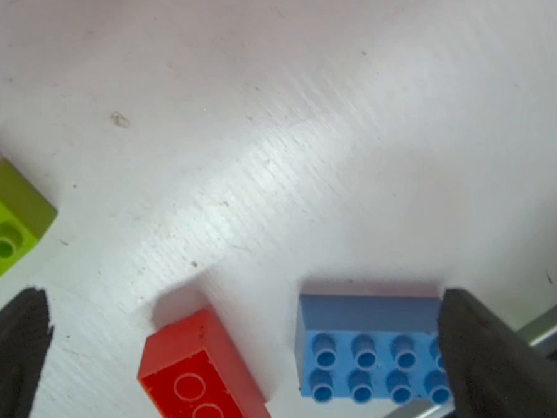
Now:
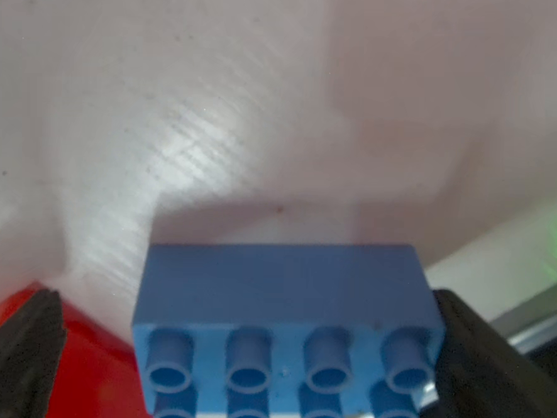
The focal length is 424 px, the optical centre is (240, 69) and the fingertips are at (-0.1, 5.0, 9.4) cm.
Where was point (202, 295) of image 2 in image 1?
[339, 317]
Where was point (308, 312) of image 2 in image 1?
[391, 327]
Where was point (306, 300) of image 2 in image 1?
[389, 321]
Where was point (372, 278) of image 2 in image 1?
[420, 312]
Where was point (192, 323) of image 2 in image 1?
[337, 331]
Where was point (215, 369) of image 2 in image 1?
[347, 357]
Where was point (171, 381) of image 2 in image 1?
[327, 362]
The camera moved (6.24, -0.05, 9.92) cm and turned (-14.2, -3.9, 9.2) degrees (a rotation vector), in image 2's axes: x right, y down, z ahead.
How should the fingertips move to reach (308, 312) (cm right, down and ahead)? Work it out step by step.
In image 1: (391, 327)
Lens distortion: small, but non-square pixels can throw off triangulation
Depth: about 8.6 cm
Right of the camera: about 1.4 cm
Down from the camera: about 4.6 cm
From the fingertips = (right, down, depth) - fingertips = (1.4, 4.6, 8.6) - (-0.1, 5.0, 9.4) = (1.5, -0.4, -0.8) cm
Is that point where the fingertips would close? yes
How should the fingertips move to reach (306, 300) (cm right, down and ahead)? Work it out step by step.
In image 1: (389, 321)
Lens distortion: small, but non-square pixels can throw off triangulation
Depth: about 8.8 cm
Right of the camera: about 1.4 cm
Down from the camera: about 4.5 cm
From the fingertips = (right, down, depth) - fingertips = (1.4, 4.5, 8.8) - (-0.1, 5.0, 9.4) = (1.5, -0.5, -0.6) cm
Is that point where the fingertips would close? yes
